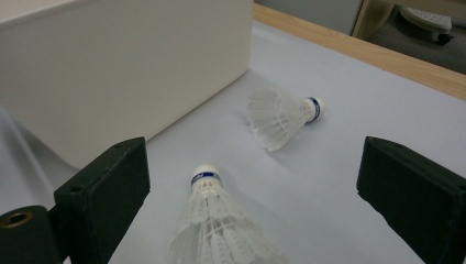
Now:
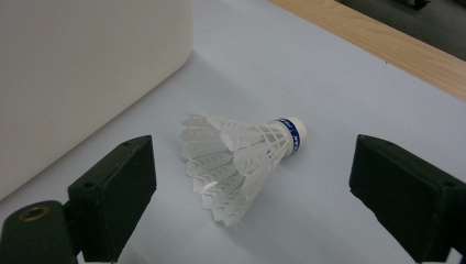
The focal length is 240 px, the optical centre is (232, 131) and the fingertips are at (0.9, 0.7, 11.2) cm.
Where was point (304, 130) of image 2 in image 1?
[323, 105]
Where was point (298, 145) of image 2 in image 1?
[318, 114]
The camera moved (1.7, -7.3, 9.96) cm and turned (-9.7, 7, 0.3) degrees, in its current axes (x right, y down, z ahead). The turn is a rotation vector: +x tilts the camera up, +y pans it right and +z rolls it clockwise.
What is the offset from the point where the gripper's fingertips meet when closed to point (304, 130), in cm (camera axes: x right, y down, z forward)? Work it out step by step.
In image 1: (323, 105)
Lens distortion: small
Corrected for the turn = (323, 105) rotated by (9.7, -7, -0.3) degrees = (293, 64)
Shift in y = 64 - 130 = -66 px
Pixels from centre = 64 - 131 = -67 px
Depth = (focal length · move down - pixels from centre · move ahead) / shift = (240 · (-7.3) - (-67) · 9.96) / (-66) = (-1752 - (-667.32)) / (-66) = -1084.68 / (-66) = 16.4 cm
Right of the camera = (x - centre x) · depth / focal length = (304 - 232) · 16.4 / 240 = 4.9 cm
Down from the camera = (y - centre y) · depth / focal length = (130 - 131) · 16.4 / 240 = -0.1 cm
From the fingertips = (right, down, depth) - fingertips = (4.9, -0.1, 16.4) - (0.9, 0.7, 11.2) = (4.0, -0.8, 5.2) cm
Would closing now pinch that exact spot? no
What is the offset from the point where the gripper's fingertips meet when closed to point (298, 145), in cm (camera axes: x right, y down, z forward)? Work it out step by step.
In image 1: (318, 114)
Lens distortion: small
Corrected for the turn = (318, 114) rotated by (9.7, -7, -0.3) degrees = (288, 73)
Shift in y = 73 - 145 = -72 px
Pixels from centre = 73 - 131 = -58 px
Depth = (focal length · move down - pixels from centre · move ahead) / shift = (240 · (-7.3) - (-58) · 9.96) / (-72) = (-1752 - (-577.68)) / (-72) = -1174.32 / (-72) = 16.3 cm
Right of the camera = (x - centre x) · depth / focal length = (298 - 232) · 16.3 / 240 = 4.5 cm
Down from the camera = (y - centre y) · depth / focal length = (145 - 131) · 16.3 / 240 = 1.0 cm
From the fingertips = (right, down, depth) - fingertips = (4.5, 1.0, 16.3) - (0.9, 0.7, 11.2) = (3.6, 0.3, 5.1) cm
Would closing now pinch that exact spot? no
